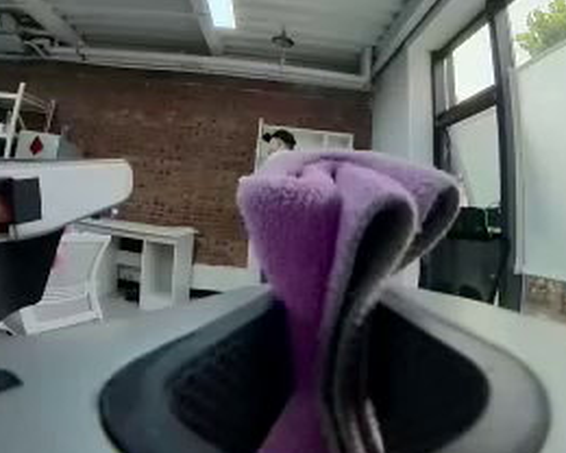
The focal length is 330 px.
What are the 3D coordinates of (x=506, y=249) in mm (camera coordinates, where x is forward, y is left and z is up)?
(1391, -1042, -162)

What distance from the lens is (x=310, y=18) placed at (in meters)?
2.60

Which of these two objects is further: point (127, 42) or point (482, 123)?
point (127, 42)

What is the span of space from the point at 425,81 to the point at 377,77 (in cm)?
89.0

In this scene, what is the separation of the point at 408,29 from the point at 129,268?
132.45 inches

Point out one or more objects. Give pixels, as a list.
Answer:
- purple cloth (327,277)

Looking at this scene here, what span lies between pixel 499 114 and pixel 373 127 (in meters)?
1.83

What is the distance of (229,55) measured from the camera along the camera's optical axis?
3455mm

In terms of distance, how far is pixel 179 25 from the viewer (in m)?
2.91

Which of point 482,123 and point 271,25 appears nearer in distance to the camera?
point 482,123

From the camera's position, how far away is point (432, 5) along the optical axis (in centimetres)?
188.6

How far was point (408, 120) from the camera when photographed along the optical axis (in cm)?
252.4

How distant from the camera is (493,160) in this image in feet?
6.40

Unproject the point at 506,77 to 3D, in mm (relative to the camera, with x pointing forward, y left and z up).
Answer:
(1594, -1381, 853)

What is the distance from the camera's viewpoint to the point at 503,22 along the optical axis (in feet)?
5.08

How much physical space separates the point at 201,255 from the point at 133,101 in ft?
5.96

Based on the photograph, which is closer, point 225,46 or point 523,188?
point 523,188

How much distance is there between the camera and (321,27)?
9.015ft
